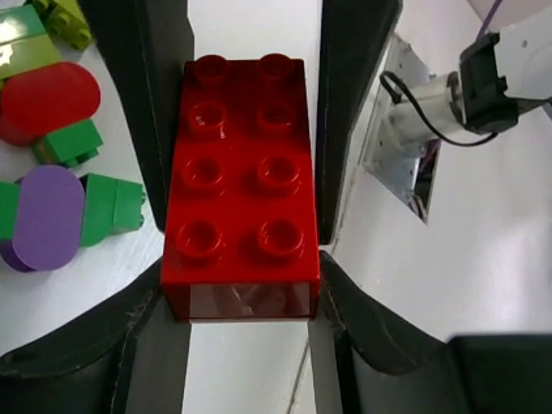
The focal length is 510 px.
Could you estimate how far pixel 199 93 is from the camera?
0.415ft

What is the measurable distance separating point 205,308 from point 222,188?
0.026 metres

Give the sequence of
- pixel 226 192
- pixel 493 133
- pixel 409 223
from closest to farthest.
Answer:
pixel 226 192 < pixel 493 133 < pixel 409 223

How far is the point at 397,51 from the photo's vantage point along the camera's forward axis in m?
0.625

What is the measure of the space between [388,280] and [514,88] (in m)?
0.225

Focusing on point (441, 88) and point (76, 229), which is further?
point (441, 88)

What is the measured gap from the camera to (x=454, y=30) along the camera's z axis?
2.425ft

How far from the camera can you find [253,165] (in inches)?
4.51

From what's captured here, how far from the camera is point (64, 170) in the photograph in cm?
30.9

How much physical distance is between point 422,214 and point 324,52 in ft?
1.736

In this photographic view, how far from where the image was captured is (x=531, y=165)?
2.828ft

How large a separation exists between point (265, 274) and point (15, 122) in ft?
0.824

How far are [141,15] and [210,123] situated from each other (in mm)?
29

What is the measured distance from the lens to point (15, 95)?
29.5 centimetres

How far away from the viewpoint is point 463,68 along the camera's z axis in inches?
20.07

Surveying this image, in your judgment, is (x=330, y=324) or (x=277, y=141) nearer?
(x=330, y=324)

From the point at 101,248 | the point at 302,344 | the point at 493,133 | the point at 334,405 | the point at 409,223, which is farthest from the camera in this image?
the point at 409,223

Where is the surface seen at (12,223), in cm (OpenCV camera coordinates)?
(-14.8, 1.0, 28.5)

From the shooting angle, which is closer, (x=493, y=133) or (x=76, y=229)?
(x=76, y=229)

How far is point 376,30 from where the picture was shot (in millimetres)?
103

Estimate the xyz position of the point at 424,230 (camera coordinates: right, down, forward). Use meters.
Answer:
(0.176, 0.028, 0.606)

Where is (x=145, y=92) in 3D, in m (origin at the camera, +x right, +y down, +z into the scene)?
(-0.029, -0.025, 0.111)

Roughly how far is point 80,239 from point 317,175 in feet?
0.746
